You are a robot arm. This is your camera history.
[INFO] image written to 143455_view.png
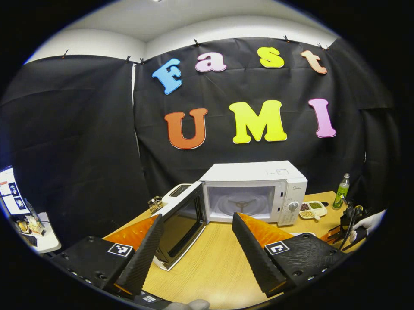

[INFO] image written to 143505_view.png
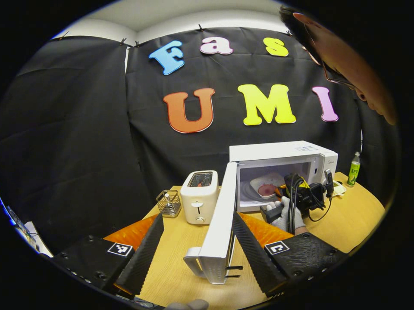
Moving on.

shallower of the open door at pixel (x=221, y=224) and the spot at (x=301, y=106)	The open door at pixel (x=221, y=224)
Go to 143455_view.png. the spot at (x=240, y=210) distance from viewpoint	0.55 m
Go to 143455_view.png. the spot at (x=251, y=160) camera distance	0.80 m
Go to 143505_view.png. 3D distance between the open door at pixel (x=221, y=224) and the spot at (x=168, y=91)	0.83 m
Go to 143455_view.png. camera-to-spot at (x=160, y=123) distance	0.90 m
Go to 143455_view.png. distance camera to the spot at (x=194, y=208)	0.47 m
